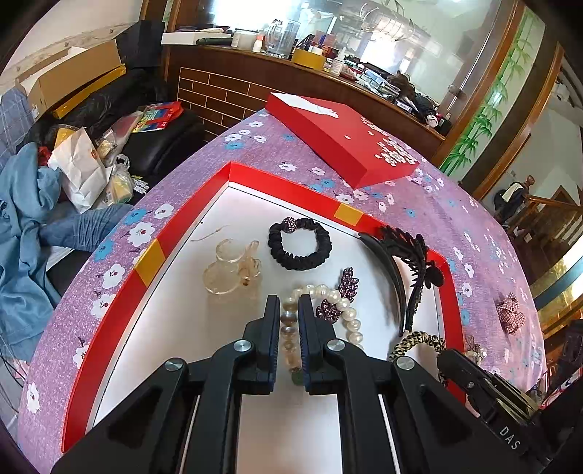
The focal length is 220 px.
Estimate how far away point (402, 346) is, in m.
0.151
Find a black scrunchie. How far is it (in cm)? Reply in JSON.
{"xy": [288, 260], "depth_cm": 17.1}
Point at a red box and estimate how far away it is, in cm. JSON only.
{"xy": [361, 152], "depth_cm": 29.0}
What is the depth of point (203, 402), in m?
0.050
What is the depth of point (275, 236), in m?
0.179
